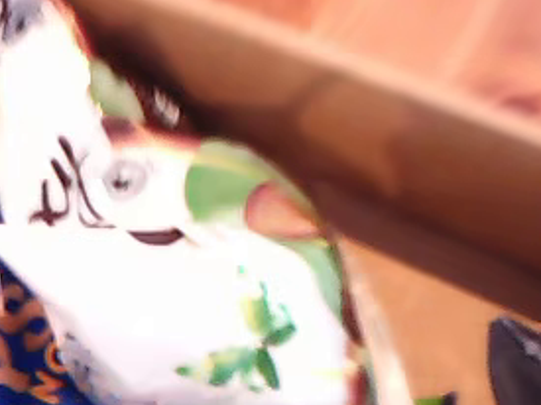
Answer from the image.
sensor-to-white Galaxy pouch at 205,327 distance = 18 cm.
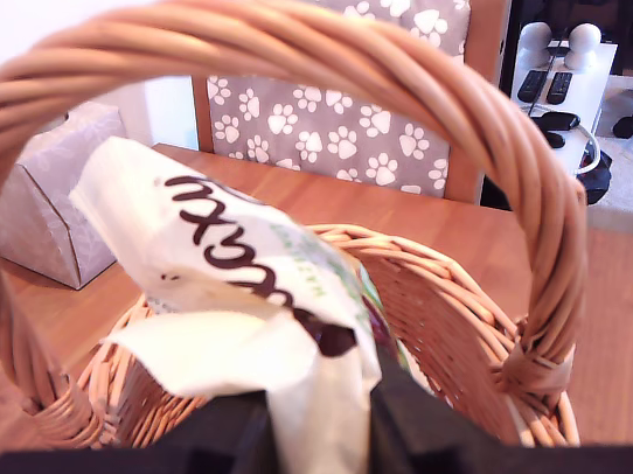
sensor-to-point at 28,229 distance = 42 cm.
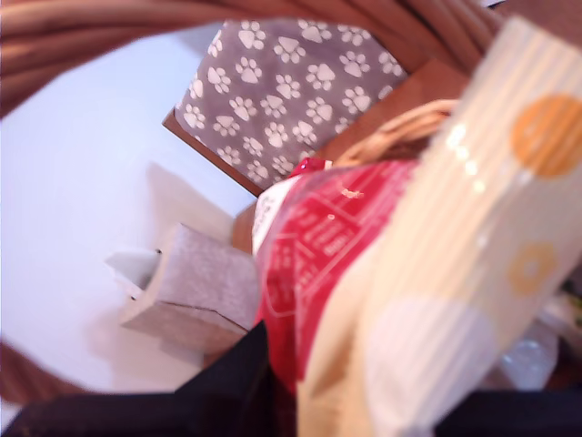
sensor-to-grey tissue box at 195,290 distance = 44 cm.
